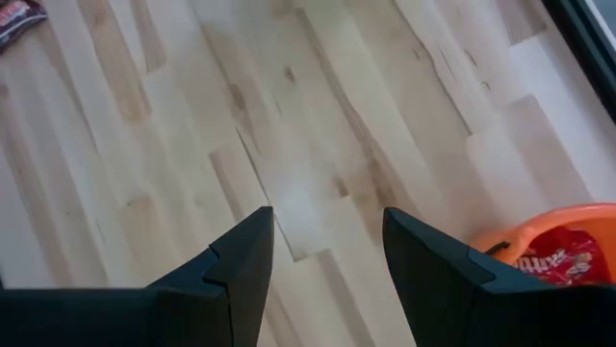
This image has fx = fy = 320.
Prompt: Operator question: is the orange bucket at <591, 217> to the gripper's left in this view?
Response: No.

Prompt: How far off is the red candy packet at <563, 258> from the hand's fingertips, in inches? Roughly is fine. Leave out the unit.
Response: 9

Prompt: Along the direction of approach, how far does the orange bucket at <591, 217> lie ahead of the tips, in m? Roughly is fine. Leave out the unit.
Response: 0.08

